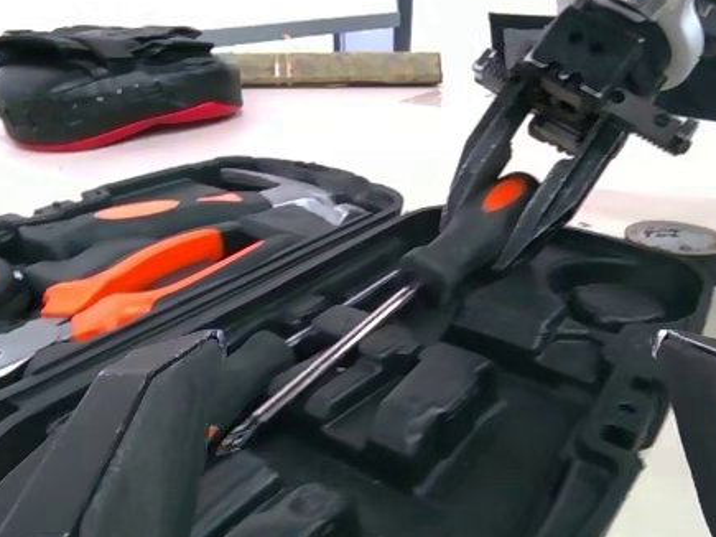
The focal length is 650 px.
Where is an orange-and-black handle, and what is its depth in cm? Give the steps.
Pixel: (474, 236)
Endpoints: (454, 210), (496, 256)
Span in the image = sqrt((496 - 454)^2 + (256 - 210)^2) = 62 px
Actual span ≈ 2.5 cm
Depth = focal length * actual span / span in the image = 650 * 2.5 / 62 = 26.2 cm
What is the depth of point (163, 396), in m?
0.079
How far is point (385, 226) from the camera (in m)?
0.286
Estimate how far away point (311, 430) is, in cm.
19.3
